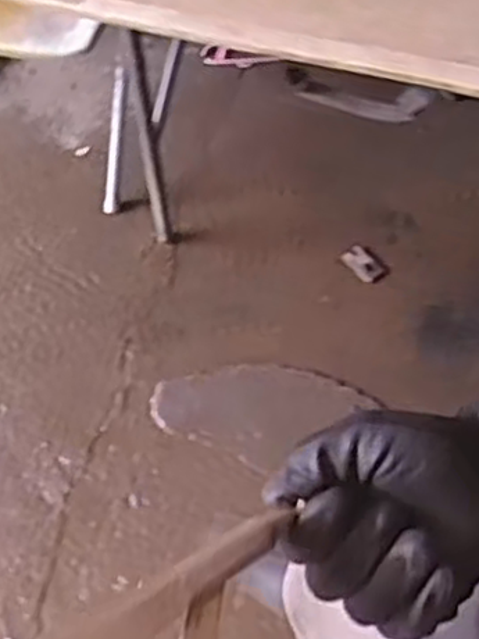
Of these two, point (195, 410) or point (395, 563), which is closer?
point (395, 563)

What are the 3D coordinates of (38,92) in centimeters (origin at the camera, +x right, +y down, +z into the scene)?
(-41.4, -46.5, 178.8)

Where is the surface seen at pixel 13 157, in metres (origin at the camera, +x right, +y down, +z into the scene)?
(-0.456, -0.326, 1.775)

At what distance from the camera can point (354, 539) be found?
435mm

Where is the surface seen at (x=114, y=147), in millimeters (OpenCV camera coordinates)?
(-232, -318, 1630)

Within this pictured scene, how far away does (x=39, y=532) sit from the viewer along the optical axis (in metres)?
1.484

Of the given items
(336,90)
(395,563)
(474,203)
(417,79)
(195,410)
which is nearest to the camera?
(395,563)

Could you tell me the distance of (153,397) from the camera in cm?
155.4

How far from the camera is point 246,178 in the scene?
1.765m

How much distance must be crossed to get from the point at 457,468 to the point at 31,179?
4.749ft

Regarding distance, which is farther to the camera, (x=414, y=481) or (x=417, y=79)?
(x=417, y=79)

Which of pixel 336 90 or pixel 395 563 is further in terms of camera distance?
pixel 336 90

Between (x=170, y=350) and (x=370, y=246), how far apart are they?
0.409 meters

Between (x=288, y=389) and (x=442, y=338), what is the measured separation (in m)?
0.293

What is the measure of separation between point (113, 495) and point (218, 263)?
441 mm

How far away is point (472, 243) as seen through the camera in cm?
166.3

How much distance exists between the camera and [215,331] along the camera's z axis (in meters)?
1.607

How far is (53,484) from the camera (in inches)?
59.31

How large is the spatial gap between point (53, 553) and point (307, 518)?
3.654 ft

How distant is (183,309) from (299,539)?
47.56 inches

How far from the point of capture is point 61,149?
5.791 ft

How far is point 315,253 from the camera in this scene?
1.656m

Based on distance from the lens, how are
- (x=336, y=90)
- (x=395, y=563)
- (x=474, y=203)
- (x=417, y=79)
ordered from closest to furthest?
(x=395, y=563)
(x=417, y=79)
(x=336, y=90)
(x=474, y=203)
